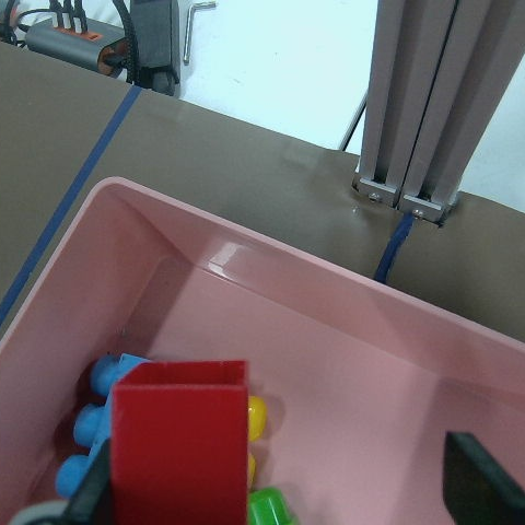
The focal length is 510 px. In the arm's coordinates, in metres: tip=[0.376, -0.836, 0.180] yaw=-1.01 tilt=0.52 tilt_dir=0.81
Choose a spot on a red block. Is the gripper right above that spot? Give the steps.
Red block: pixel (178, 412)
Spot straight below the gripper: (308, 458)
Offset right in the picture: about -0.022 m
Offset up in the picture: about 0.005 m
Picture right, in the arm's axes = (cos(yaw), sin(yaw)) = (cos(-1.01), sin(-1.01)) = (0.532, -0.847)
Picture up, in the arm's axes = (-sin(yaw), cos(yaw)) = (0.847, 0.532)
Move = offset right * picture right + offset up * picture up = -0.022 * (0.532, -0.847) + 0.005 * (0.847, 0.532) = (-0.007, 0.021) m
New position = tip + move = (0.376, -0.836) + (-0.007, 0.021) = (0.369, -0.815) m
Distance to move = sqrt((-0.007)^2 + 0.021^2) = 0.022 m
Lined up (within 0.02 m)? 0.022 >= 0.02, so no
